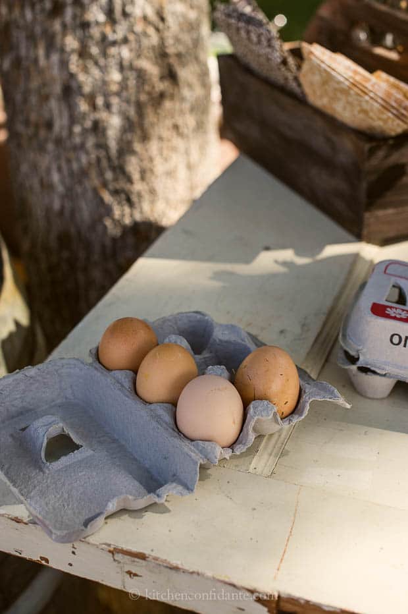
Q: Give me the width of the brown egg at (x=269, y=379), please. Report lengths in cm.
A: Around 4.4 cm
Q: is the egg shell at (x=210, y=410) thinner than 3.1 cm across
Answer yes or no.
A: No
Q: Along the viewing direction, how far away is the egg shell at (x=210, y=410)? Report lengths in cm.
A: Around 66.5 cm
Q: Measure how far the brown egg at (x=269, y=379) and the egg shell at (x=210, y=410) are from each other. Report lengths in cm.
A: Around 4.8 cm
